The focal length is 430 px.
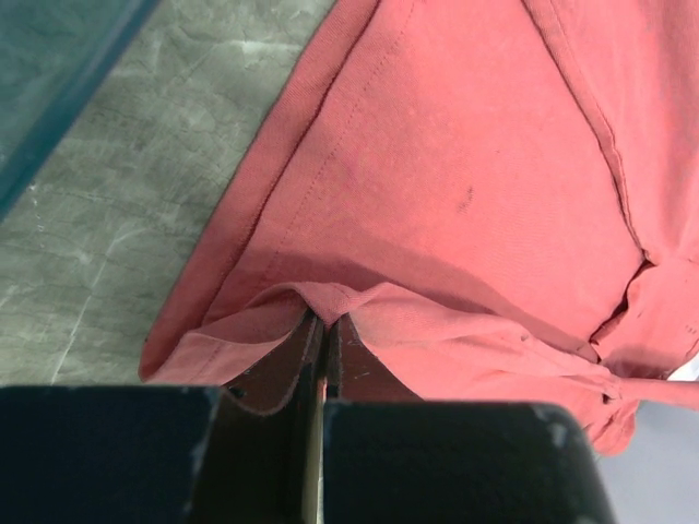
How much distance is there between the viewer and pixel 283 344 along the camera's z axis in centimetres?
10.6

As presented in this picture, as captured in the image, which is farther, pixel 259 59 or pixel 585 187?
pixel 585 187

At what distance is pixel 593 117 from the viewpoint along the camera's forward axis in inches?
9.63

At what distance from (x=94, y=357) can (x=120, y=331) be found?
13 millimetres

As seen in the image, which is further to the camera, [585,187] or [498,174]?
[585,187]

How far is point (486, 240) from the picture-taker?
9.77 inches

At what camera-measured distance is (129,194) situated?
137mm

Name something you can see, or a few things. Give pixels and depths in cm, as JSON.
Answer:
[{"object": "translucent blue basket", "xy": [55, 76], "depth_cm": 11.4}]

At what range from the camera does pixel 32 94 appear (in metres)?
0.11

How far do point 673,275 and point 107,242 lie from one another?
0.50m

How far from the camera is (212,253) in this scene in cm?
16.0

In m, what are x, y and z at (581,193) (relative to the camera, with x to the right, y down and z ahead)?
(0.155, -0.047, 0.281)

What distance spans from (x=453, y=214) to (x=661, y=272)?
1.018ft

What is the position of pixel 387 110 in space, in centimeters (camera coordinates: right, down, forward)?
(1.6, -6.2, 17.2)

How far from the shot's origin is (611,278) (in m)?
0.37

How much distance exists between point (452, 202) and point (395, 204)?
0.04m

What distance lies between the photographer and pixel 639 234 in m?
0.35

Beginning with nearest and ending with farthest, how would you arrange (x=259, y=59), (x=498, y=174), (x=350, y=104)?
(x=259, y=59) < (x=350, y=104) < (x=498, y=174)
